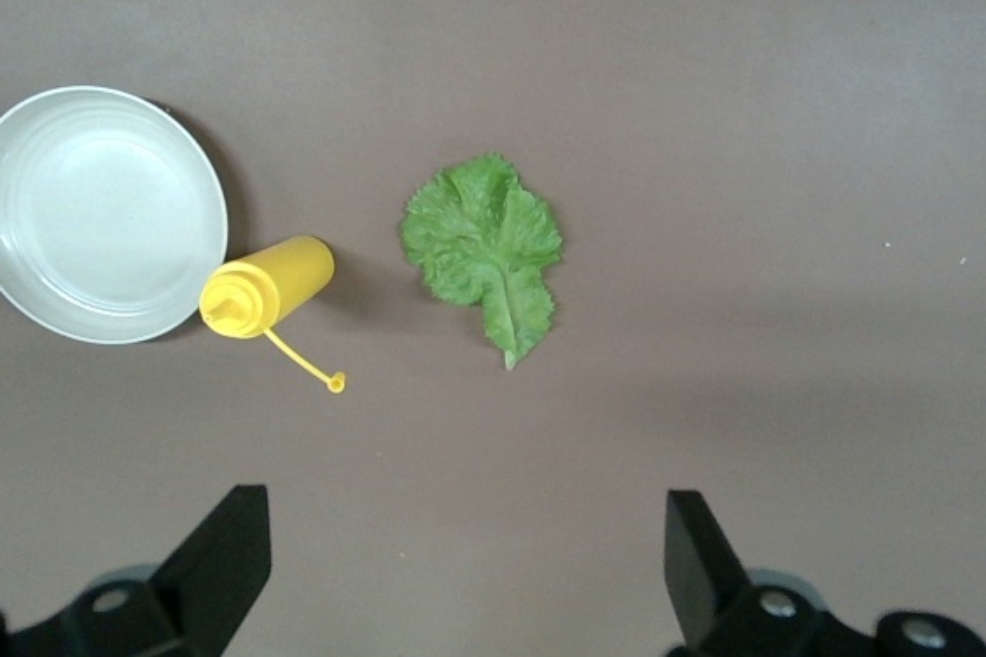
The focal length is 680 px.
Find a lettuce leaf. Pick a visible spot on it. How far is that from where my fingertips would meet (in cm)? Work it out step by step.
Where the fingertips would meet: at (473, 505), depth ≈ 16.4 cm
Lettuce leaf: at (483, 248), depth ≈ 52.8 cm
Forward = object depth - fingertip depth = 52.8 - 16.4 = 36.4 cm
Right of the fingertips ≈ -1.6 cm
Down from the fingertips ≈ -6.8 cm
Total distance = sqrt(forward^2 + right^2 + down^2) = sqrt(36.4^2 + (-1.6)^2 + (-6.8)^2) = 37.1 cm
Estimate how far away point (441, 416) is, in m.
0.571
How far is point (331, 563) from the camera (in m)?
0.596
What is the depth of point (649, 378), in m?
0.565
